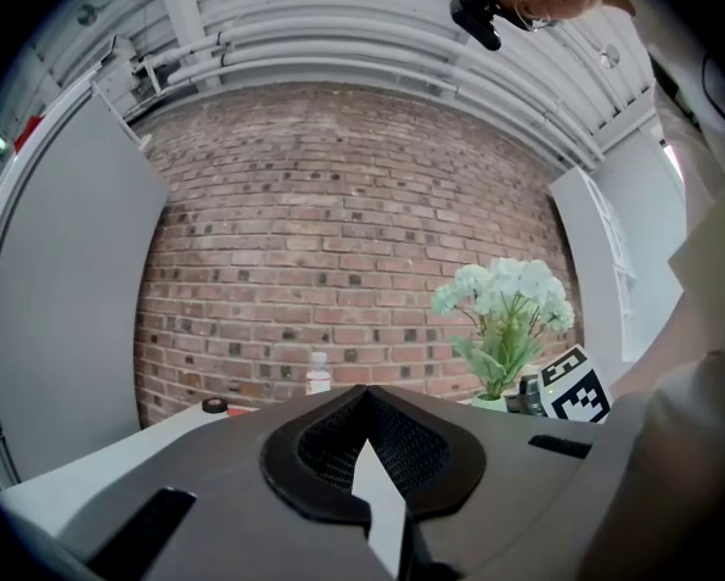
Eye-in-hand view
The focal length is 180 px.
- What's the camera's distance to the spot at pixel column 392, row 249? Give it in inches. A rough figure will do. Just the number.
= 24
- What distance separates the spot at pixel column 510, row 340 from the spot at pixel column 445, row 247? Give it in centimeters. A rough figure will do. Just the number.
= 56
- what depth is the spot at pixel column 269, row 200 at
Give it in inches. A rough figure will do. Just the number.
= 23
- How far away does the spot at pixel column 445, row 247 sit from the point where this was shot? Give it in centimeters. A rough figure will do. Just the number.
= 65
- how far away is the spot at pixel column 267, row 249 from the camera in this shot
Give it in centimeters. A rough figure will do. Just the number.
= 56
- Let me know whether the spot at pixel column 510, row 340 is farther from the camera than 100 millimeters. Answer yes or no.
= Yes.
